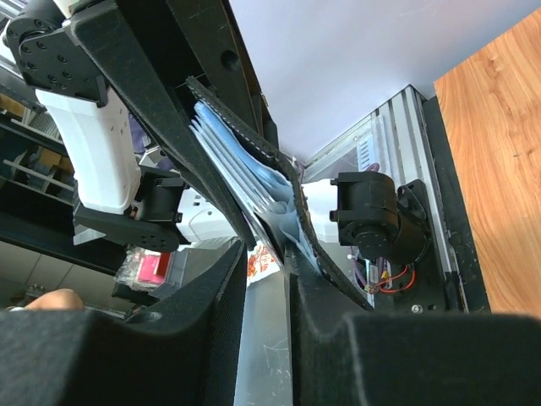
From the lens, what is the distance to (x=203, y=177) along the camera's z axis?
16.5 centimetres

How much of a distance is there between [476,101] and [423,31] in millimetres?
145

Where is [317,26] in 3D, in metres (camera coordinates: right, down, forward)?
(0.074, -0.278, 0.568)

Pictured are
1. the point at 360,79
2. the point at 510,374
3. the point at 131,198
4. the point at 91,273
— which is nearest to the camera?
the point at 510,374

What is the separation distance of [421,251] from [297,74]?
0.375 metres

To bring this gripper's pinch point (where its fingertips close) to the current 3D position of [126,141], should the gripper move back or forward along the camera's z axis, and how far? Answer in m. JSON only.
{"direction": "forward", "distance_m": 0.213}

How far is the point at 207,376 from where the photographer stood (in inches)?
2.67

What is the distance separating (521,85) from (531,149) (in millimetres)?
101

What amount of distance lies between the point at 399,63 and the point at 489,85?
0.157 metres

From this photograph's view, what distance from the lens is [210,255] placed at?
10.535 feet

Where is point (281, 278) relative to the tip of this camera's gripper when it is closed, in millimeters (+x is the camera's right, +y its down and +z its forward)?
(22, 129, 564)

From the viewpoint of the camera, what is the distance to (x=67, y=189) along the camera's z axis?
446.6cm

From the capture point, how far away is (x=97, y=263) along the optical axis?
3.969m

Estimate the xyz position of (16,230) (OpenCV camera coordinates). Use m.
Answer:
(-2.540, 0.275, 3.686)

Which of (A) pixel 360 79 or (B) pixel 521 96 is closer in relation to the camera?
(B) pixel 521 96

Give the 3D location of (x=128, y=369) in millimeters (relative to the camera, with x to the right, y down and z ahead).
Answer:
(-16, 19, 42)

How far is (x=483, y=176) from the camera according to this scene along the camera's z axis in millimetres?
444

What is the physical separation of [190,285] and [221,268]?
0.048ft

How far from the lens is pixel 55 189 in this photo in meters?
4.434

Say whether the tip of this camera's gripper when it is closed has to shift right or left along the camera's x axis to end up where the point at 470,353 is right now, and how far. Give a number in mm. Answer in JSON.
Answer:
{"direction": "right", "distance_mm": 19}

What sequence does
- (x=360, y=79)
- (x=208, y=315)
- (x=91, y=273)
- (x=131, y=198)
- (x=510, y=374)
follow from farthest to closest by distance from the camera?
(x=91, y=273) > (x=360, y=79) > (x=131, y=198) > (x=208, y=315) > (x=510, y=374)

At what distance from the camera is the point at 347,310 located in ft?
0.250

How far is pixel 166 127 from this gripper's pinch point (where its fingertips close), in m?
0.070

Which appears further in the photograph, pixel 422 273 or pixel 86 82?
pixel 422 273

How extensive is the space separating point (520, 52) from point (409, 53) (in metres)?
0.163

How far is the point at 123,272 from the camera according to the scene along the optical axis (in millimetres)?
3595
